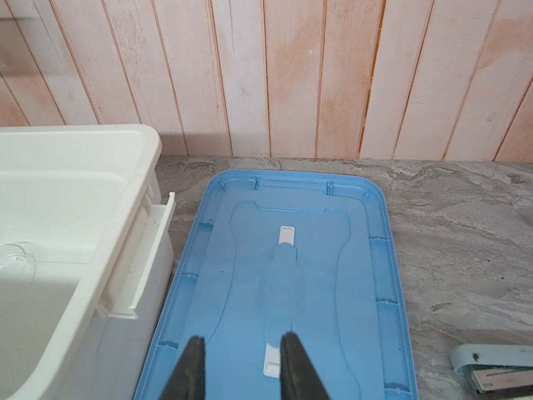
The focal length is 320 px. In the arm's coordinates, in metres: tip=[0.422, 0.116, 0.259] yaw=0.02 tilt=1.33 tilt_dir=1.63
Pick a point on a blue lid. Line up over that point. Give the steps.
Blue lid: at (282, 284)
Where the gripper would land: below the picture
Gap right in the picture ≈ 0.021 m
Gap up in the picture ≈ 0.156 m
Picture right, in the arm's axes = (cos(yaw), sin(yaw)) = (cos(0.02), sin(0.02)) = (1.000, 0.020)
Picture up, in the arm's axes = (-sin(yaw), cos(yaw)) = (-0.020, 1.000)
Move = gap right × picture right + gap up × picture up = 0.021 × (1.000, 0.020) + 0.156 × (-0.020, 1.000) = (0.018, 0.156) m
Target = tip + move = (0.422, 0.116) + (0.018, 0.156) = (0.440, 0.272) m
Distance to move = √(0.018² + 0.156²) = 0.157 m
Lined up before the move (within 0.02 m)? 0.157 ≥ 0.02, so no
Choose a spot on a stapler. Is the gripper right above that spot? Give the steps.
Stapler: at (530, 379)
Where the gripper would land: below the picture
Gap right in the picture ≈ 0.216 m
Gap up in the picture ≈ 0.055 m
Picture right, in the arm's axes = (cos(yaw), sin(yaw)) = (cos(0.02), sin(0.02)) = (1.000, 0.020)
Picture up, in the arm's axes = (-sin(yaw), cos(yaw)) = (-0.020, 1.000)
Move = gap right × picture right + gap up × picture up = 0.216 × (1.000, 0.020) + 0.055 × (-0.020, 1.000) = (0.215, 0.059) m
Target = tip + move = (0.422, 0.116) + (0.215, 0.059) = (0.637, 0.175) m
Distance to move = √(0.215² + 0.059²) = 0.223 m
Lined up (within 0.02 m)? 0.223 ≥ 0.02, so no
